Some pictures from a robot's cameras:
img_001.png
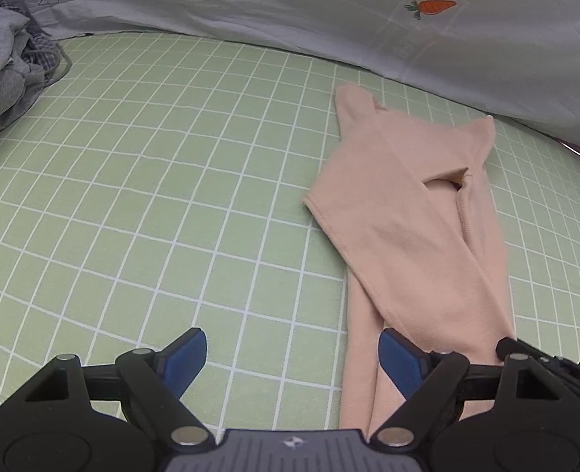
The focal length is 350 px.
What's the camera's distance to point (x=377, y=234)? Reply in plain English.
Relative to the camera, point (x=377, y=234) sits at a depth of 31.6 centimetres.
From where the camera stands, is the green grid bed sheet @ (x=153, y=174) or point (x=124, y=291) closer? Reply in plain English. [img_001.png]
The green grid bed sheet @ (x=153, y=174) and point (x=124, y=291) differ in depth, and the closer of them is point (x=124, y=291).
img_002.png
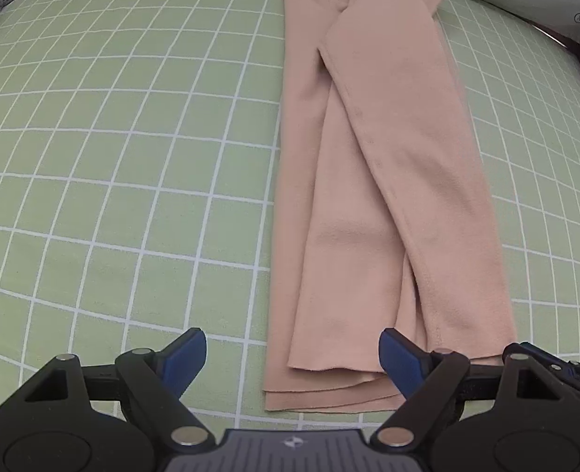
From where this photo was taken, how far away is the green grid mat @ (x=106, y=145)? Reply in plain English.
Looking through the camera, the green grid mat @ (x=106, y=145) is about 24.3 centimetres away.
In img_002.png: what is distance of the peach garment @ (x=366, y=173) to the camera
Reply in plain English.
Relative to the camera, the peach garment @ (x=366, y=173) sits at a depth of 25.7 centimetres.
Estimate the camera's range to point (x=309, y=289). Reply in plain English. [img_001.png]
Point (x=309, y=289) appears at a camera distance of 29.4 centimetres.
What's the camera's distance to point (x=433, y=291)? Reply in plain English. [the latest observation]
The camera is separated from point (x=433, y=291) by 22.9 centimetres.
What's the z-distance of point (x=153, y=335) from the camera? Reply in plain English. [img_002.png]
The camera depth at point (x=153, y=335) is 19.8 centimetres.
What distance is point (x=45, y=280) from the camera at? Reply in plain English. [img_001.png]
Measured from the camera, point (x=45, y=280) is 25.8 centimetres away.
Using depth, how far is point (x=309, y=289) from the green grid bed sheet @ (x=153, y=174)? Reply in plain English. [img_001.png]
Point (x=309, y=289) and the green grid bed sheet @ (x=153, y=174) are 19.8 centimetres apart.
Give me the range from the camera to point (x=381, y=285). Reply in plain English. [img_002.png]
The estimated depth of point (x=381, y=285) from the camera is 22.5 centimetres.
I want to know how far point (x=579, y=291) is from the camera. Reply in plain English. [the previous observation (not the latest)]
Point (x=579, y=291) is at a depth of 34.1 centimetres.
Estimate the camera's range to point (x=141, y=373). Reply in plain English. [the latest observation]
The estimated depth of point (x=141, y=373) from the camera is 8.2 centimetres.
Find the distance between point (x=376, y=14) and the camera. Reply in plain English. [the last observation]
Point (x=376, y=14) sits 28.9 centimetres from the camera.
